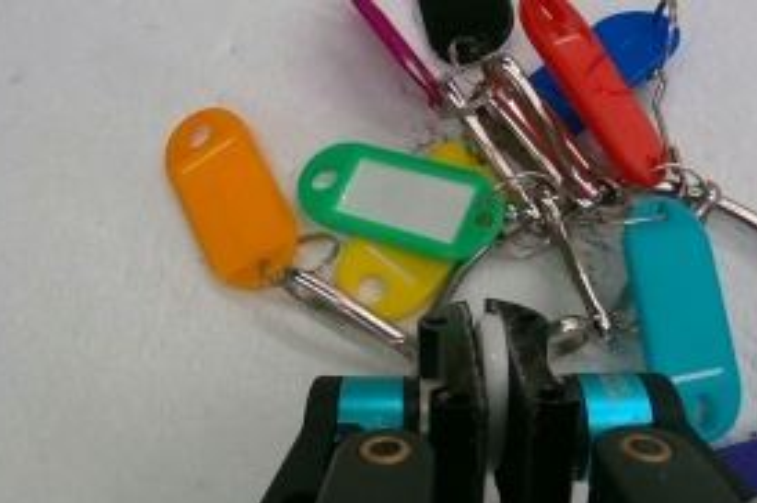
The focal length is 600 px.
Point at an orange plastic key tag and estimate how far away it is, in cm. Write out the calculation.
Position in the image: (236, 208)
Opposite edges: (188, 220), (272, 178)
Size in pixels = √((272 - 188)² + (220 - 178)²) = 94 px
True size ≈ 2.1 cm
Depth = focal length × true size / size in pixels = 600 × 2.1 / 94 = 13.4 cm
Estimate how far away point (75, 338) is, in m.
0.130
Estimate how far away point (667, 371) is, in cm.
11.0
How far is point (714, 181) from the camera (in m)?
0.134
